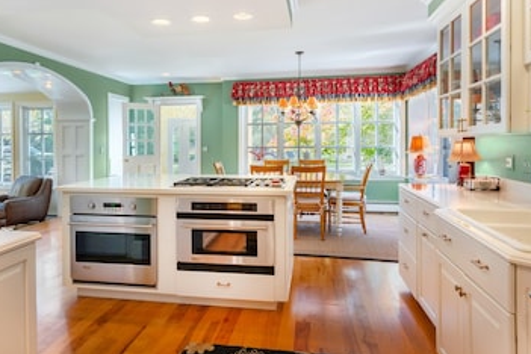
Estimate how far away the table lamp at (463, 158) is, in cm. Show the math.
Edges: (458, 138), (469, 178)
Actual size ~ 33.7 cm
Size in the image = sqrt((469 - 458)**2 + (178 - 138)**2) = 41 px
Focal length ~ 370 px
Depth = focal length * actual size / size in the image = 370 * 33.7 / 41 = 304.1 cm
